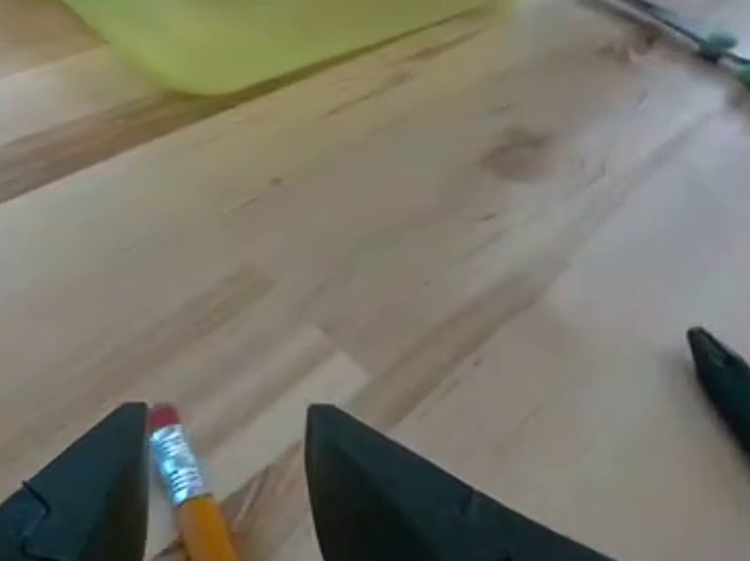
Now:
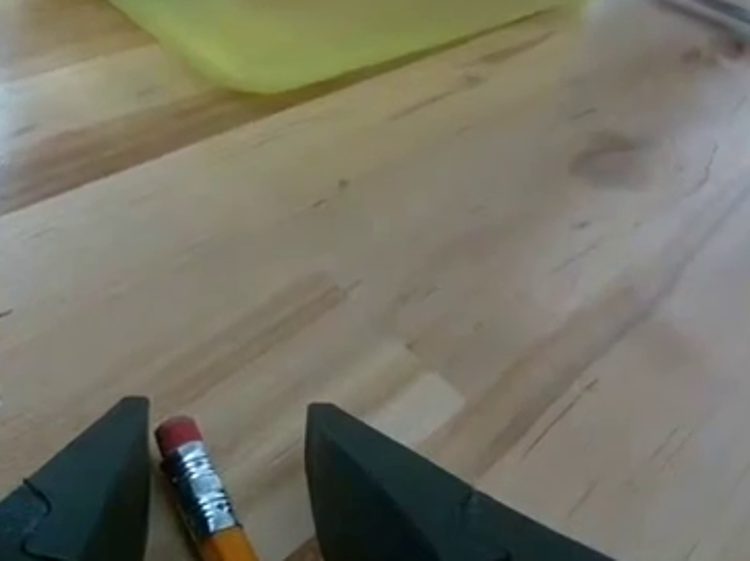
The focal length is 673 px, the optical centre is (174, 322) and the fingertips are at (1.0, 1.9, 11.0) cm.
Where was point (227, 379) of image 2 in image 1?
[167, 362]
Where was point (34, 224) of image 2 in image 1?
out of view
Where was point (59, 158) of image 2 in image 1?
[20, 160]
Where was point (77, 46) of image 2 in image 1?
[37, 48]
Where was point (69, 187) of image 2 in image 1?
[30, 188]
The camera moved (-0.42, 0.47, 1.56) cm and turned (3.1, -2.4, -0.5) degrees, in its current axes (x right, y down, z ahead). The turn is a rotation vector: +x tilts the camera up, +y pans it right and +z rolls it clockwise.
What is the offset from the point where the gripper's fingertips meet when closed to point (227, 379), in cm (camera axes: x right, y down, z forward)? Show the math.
Match in image 1: (167, 362)
Lens distortion: small
Without the rotation = (167, 362) rotated by (-3.1, 2.4, 0.5) degrees = (195, 399)
Parallax in x = 195 − 227 = -32 px
Pixels from centre = 195 − 174 = 21 px
Depth = (focal length × move right − pixels from centre × move ahead) / parallax = (673 × (-0.42) − 21 × 1.56) / (-32) = (-282.66 − 32.76) / (-32) = -315.42 / (-32) = 9.9 cm
Right of the camera = (x − centre x) × depth / focal length = (227 − 174) × 9.9 / 673 = 0.8 cm
Down from the camera = (y − centre y) × depth / focal length = (379 − 322) × 9.9 / 673 = 0.8 cm
From the fingertips = (right, down, depth) − fingertips = (0.8, 0.8, 9.9) − (1.0, 1.9, 11.0) = (-0.2, -1.1, -1.1) cm
Is that point where the fingertips would close? maybe
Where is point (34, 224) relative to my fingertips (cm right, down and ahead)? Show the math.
Match in image 1: out of view, so can't triangulate
Estimated depth ≈ 11.3 cm
Right of the camera = (x − centre x) × depth / focal length = (34 − 174) × 11.3 / 673 = -2.4 cm
Down from the camera = (y − centre y) × depth / focal length = (224 − 322) × 11.3 / 673 = -1.6 cm
From the fingertips = (right, down, depth) − fingertips = (-2.4, -1.6, 11.3) − (1.0, 1.9, 11.0) = (-3.4, -3.5, 0.3) cm
Is that point where the fingertips would close? no
